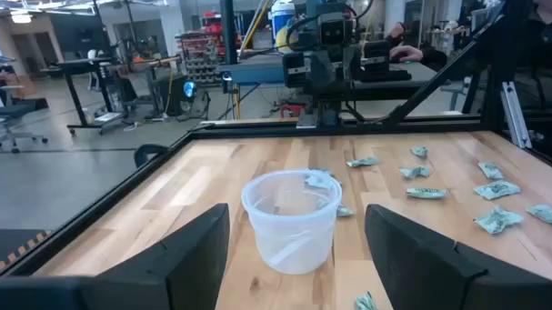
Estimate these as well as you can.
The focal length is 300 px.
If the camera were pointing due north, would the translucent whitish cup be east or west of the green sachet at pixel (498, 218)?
west
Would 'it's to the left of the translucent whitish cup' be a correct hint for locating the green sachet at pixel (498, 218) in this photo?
no
